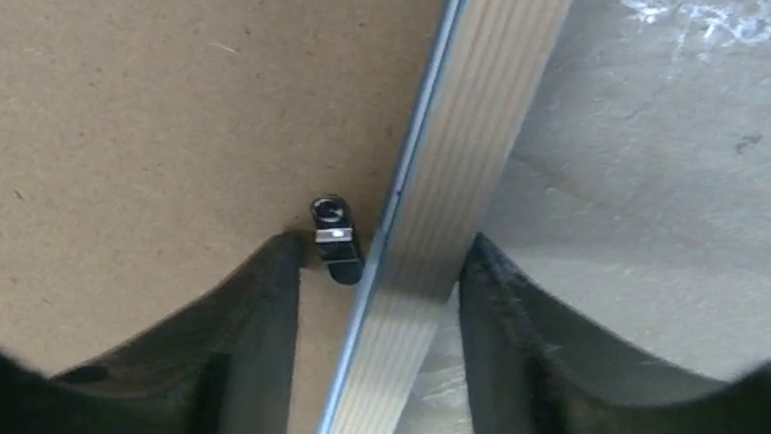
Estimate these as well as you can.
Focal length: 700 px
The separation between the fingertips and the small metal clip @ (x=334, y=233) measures 1.0 centimeters.
